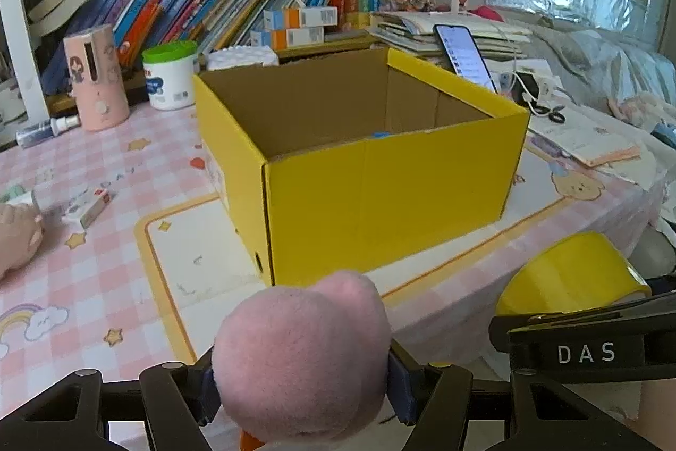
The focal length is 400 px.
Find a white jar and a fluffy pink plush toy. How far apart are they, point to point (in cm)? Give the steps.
White jar: pixel (168, 76), depth ≈ 54.3 cm
Fluffy pink plush toy: pixel (301, 358), depth ≈ 10.2 cm
Offset in the image plane ≈ 36.8 cm
Depth offset = 54.3 - 10.2 = 44.1 cm
Straight-line distance = √(offset in the image plane² + depth offset²) = √(36.8² + 44.1²) = 57.4 cm
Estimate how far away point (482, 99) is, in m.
0.326
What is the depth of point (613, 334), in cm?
10.9
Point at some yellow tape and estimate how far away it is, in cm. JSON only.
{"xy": [567, 273], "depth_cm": 15.8}
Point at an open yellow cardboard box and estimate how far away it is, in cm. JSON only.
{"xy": [381, 181], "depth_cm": 25.7}
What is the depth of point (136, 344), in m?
0.262
